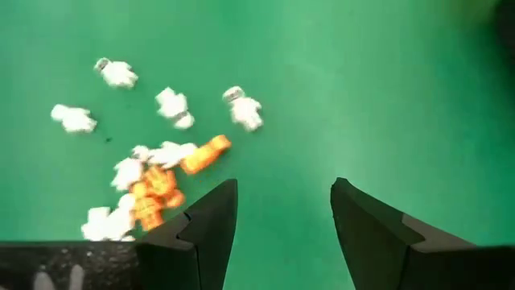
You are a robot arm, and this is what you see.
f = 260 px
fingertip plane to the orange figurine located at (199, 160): 7.6 centimeters
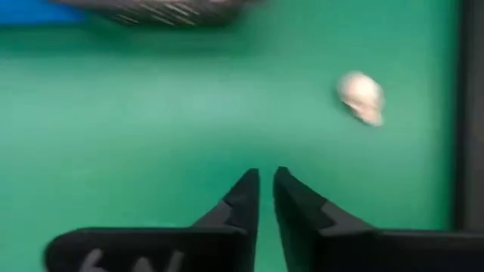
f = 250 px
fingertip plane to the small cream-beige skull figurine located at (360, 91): 5.6 centimeters
